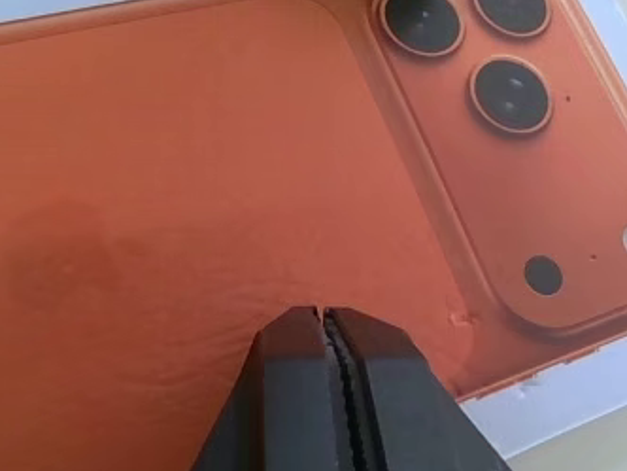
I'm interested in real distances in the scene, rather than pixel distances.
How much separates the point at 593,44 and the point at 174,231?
3.42 inches

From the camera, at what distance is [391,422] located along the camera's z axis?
0.068 metres

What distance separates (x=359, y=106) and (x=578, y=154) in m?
0.039

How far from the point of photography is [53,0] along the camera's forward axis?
4.48 inches

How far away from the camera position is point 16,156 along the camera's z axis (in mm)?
102

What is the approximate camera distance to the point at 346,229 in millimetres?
113

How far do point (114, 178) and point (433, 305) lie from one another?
50 millimetres

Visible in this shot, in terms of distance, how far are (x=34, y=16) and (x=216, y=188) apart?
0.126 feet

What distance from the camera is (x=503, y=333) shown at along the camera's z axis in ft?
0.371

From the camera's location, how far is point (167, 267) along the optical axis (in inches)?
4.00

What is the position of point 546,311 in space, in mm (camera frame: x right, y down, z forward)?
(36, 12, 117)

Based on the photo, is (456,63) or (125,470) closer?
(125,470)

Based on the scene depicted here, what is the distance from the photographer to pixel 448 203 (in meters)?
0.119

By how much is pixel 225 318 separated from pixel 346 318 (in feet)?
0.061

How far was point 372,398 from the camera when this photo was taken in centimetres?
7.1

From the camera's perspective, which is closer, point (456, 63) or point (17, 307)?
point (17, 307)

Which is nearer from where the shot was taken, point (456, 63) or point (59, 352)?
point (59, 352)

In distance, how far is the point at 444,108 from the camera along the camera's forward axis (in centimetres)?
12.6

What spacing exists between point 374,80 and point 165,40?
1.35 inches

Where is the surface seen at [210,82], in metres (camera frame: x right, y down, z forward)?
(-0.016, -0.024, 0.116)

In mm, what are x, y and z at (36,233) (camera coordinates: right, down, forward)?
(-37, 0, 98)
